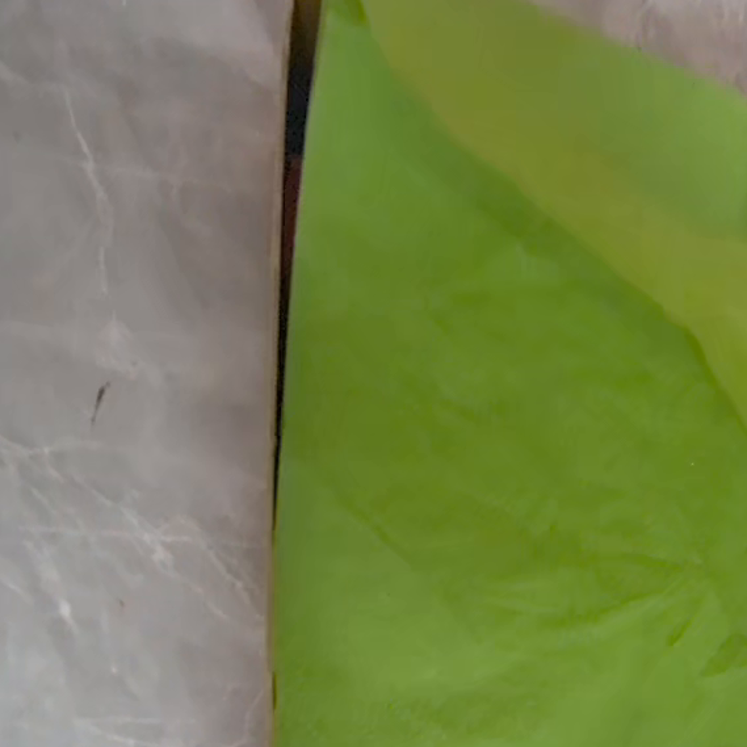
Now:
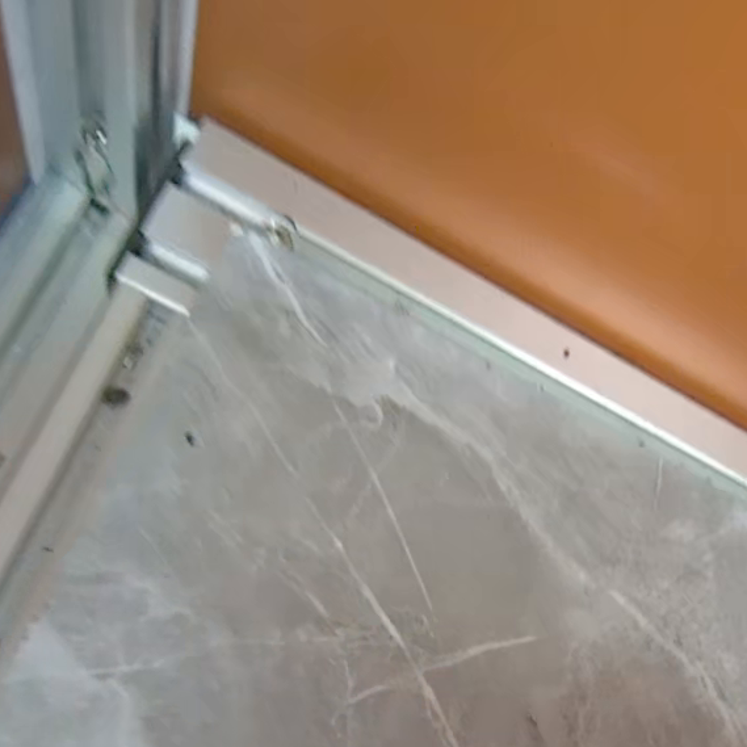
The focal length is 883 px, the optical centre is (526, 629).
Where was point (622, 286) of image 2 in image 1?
out of view
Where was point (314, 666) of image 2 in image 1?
out of view
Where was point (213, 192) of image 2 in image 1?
out of view
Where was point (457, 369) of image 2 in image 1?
out of view
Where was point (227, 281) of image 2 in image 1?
out of view
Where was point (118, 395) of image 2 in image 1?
out of view
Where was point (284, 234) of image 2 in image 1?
out of view
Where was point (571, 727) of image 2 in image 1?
out of view
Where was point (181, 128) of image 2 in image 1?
out of view
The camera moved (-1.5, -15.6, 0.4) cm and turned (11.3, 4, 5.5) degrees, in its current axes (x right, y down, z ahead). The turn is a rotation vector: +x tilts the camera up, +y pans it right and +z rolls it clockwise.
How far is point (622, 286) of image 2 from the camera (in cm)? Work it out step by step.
Match in image 1: out of view, so can't triangulate
Estimated depth ≈ 32.8 cm
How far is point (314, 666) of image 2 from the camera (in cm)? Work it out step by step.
Match in image 1: out of view, so can't triangulate
Estimated depth ≈ 25.7 cm
